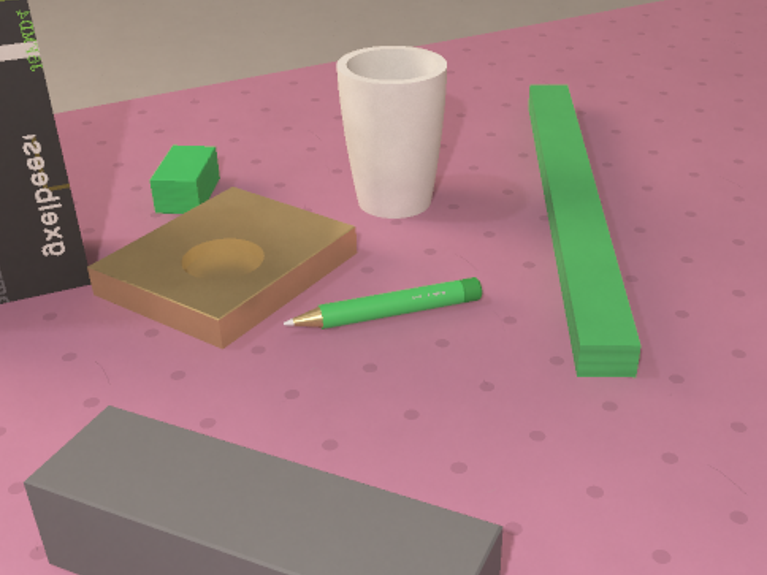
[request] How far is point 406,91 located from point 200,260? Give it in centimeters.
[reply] Roughly 12 cm.
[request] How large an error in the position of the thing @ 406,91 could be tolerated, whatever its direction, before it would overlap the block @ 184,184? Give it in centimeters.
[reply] Roughly 7 cm.
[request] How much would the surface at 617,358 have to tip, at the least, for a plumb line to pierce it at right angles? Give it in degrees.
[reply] Roughly 90°.
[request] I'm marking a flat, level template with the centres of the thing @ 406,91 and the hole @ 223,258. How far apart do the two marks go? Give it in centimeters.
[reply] Roughly 11 cm.
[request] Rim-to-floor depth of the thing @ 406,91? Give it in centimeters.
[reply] Roughly 7 cm.
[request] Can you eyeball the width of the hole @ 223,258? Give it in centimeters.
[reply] Roughly 4 cm.
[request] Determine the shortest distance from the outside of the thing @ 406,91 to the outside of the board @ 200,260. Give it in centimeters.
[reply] Roughly 3 cm.
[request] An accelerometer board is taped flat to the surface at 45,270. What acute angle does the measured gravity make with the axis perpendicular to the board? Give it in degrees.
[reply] Roughly 90°.
